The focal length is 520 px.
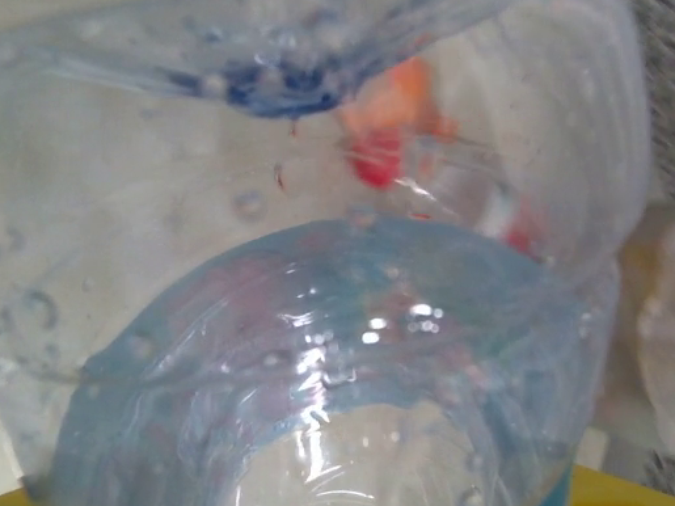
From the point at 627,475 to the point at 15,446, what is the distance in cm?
84.6

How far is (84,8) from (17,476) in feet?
0.71

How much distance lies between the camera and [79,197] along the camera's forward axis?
0.25m

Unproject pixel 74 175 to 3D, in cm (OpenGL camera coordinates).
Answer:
(-12.5, 3.7, -24.6)

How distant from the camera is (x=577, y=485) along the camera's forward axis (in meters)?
0.07

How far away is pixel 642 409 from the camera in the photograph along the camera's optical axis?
0.40 m

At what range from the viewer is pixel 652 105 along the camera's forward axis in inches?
24.58

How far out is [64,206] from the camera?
0.24 m

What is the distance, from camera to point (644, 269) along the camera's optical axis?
389 millimetres

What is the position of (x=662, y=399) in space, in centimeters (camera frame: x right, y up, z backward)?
(23.0, -10.3, -35.4)

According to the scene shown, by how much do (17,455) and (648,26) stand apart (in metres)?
0.66

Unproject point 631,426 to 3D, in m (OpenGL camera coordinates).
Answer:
(0.253, -0.149, -0.430)

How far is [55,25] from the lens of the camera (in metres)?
0.23

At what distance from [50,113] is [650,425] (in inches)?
18.36

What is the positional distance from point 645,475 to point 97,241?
847 mm

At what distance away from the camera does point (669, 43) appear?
0.55 meters

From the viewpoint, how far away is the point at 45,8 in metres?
0.23
